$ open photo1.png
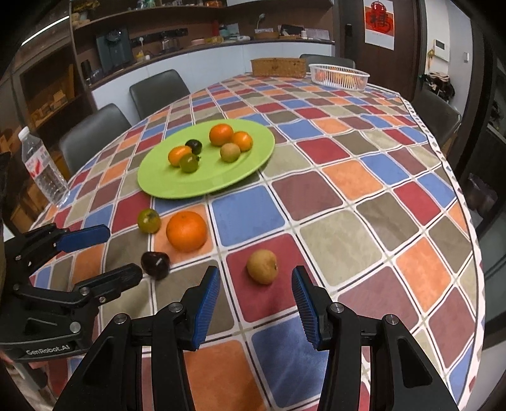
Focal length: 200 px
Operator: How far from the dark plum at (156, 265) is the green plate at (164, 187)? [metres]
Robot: 0.118 m
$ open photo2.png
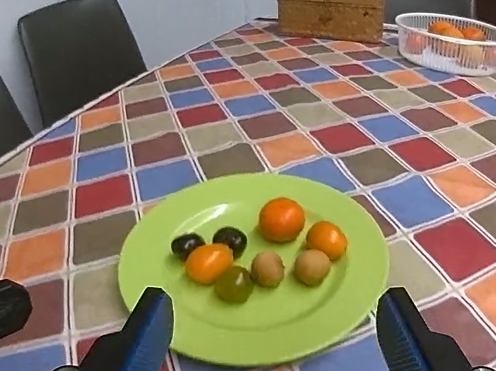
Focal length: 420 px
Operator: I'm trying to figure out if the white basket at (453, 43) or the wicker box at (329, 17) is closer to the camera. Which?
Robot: the white basket
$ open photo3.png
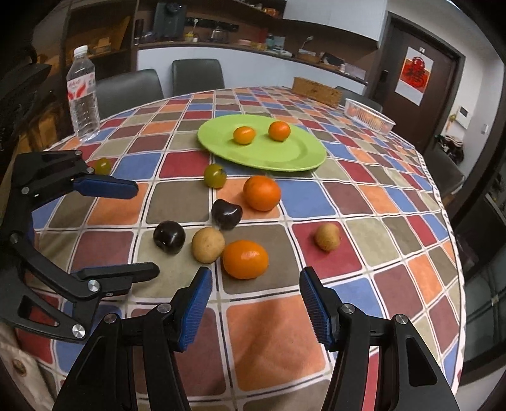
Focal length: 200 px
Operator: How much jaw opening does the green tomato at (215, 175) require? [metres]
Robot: 0.027 m
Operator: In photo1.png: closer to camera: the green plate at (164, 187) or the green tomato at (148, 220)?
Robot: the green tomato
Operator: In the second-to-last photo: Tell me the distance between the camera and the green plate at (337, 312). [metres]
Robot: 0.287 m
